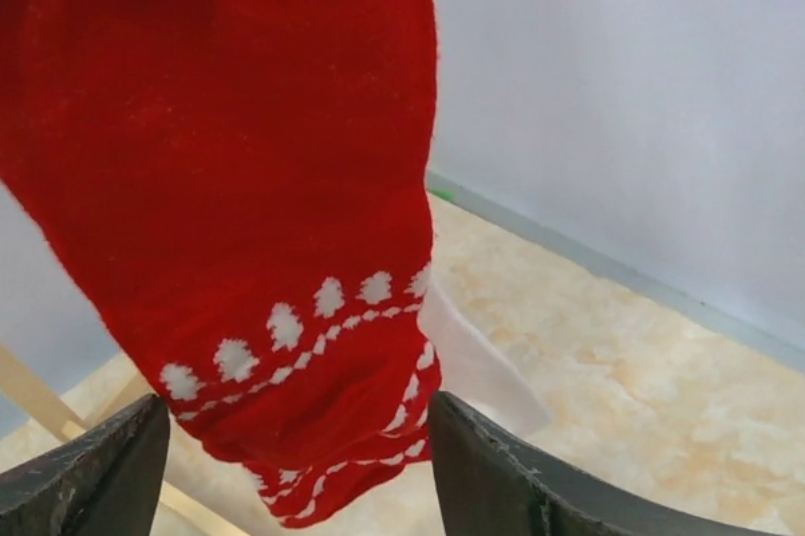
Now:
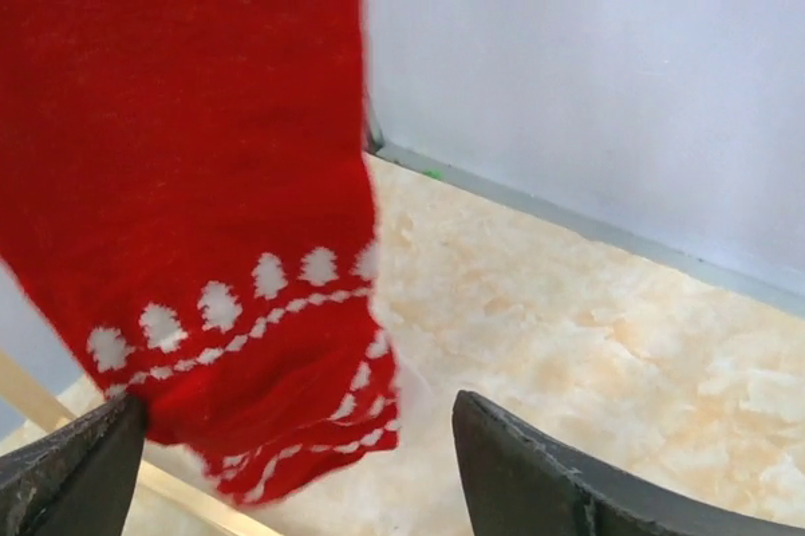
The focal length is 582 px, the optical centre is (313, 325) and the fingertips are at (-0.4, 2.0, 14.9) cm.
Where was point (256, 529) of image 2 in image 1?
out of view
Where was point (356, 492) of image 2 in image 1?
[355, 516]
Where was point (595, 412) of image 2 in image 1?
[590, 450]
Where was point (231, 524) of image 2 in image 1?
out of view
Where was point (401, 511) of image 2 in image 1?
out of view
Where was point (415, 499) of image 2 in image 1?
[413, 525]
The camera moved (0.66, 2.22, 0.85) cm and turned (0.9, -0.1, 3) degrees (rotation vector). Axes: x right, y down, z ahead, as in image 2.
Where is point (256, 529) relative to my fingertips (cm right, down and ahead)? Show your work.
In image 1: out of view, so can't triangulate
Depth by eye ≈ 36.2 cm
Right of the camera = (x − centre x) × depth / focal length = (256 − 313) × 36.2 / 582 = -3.5 cm
Down from the camera = (y − centre y) × depth / focal length = (529 − 325) × 36.2 / 582 = 12.7 cm
Offset = (right, down, depth) − fingertips = (-3.5, 12.7, 36.2) − (-0.4, 2.0, 14.9) = (-3.1, 10.7, 21.3) cm
Would the fingertips close on that exact spot? no
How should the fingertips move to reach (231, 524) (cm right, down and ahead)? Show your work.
In image 1: out of view, so can't triangulate
Depth by eye ≈ 37.4 cm
Right of the camera ≈ -5.4 cm
Down from the camera ≈ 12.9 cm
Offset = (right, down, depth) − fingertips = (-5.4, 12.9, 37.4) − (-0.4, 2.0, 14.9) = (-5.0, 10.9, 22.5) cm
Would the fingertips close on that exact spot? no
